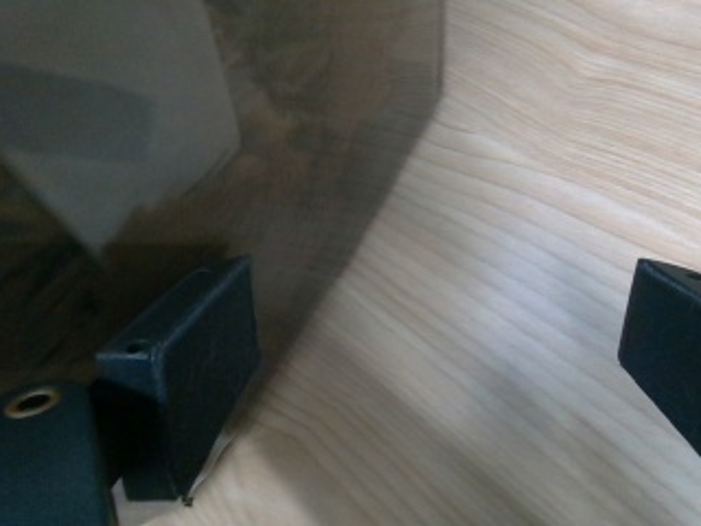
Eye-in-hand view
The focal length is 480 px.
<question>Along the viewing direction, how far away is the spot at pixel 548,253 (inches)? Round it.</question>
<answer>6 inches</answer>
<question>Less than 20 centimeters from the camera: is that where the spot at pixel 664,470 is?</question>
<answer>yes</answer>
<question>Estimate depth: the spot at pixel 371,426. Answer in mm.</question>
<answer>132 millimeters</answer>
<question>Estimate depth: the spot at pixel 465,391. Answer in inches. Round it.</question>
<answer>5 inches</answer>
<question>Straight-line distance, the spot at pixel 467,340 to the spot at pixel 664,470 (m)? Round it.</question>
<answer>0.06 meters</answer>
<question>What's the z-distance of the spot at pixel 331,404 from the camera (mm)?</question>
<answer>138 millimeters</answer>
